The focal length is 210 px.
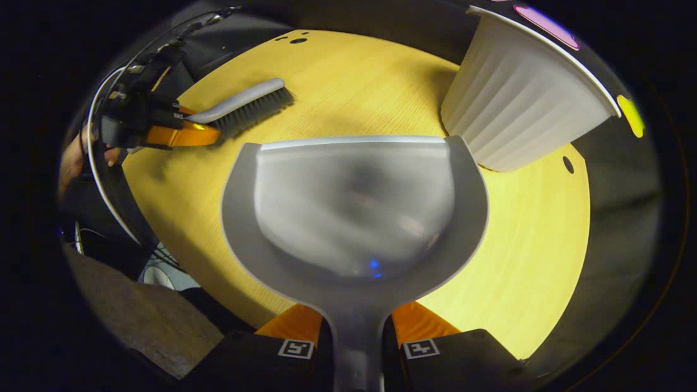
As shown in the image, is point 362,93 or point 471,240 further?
point 362,93

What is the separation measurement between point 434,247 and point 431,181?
0.062 meters

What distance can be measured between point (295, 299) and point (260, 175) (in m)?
0.123

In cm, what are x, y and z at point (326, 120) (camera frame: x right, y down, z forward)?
(-3.4, -12.6, 27.9)

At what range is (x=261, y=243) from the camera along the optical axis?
14.6cm

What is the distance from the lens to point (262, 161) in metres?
0.173

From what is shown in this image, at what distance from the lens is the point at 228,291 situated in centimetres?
18.6

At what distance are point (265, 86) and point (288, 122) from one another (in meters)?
0.077

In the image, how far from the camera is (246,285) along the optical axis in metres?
0.189

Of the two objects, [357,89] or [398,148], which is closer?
[398,148]

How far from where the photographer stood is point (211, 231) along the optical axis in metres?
0.213

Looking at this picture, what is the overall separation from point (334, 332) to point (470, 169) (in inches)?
6.27

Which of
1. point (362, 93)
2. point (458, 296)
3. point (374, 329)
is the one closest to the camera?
point (374, 329)

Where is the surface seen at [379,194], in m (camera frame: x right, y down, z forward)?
(0.025, -0.002, 0.162)

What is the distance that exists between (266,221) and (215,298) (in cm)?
15.6

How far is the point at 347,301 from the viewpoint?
0.116 m

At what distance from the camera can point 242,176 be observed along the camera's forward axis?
0.155 m

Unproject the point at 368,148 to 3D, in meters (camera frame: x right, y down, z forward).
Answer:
(0.017, -0.046, 0.168)

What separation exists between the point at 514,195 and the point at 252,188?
0.327 meters

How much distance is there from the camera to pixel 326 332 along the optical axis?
8.0 cm

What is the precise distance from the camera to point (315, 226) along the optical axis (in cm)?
15.9

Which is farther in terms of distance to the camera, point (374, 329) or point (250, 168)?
point (250, 168)

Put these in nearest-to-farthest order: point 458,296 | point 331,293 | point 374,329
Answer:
point 374,329, point 331,293, point 458,296
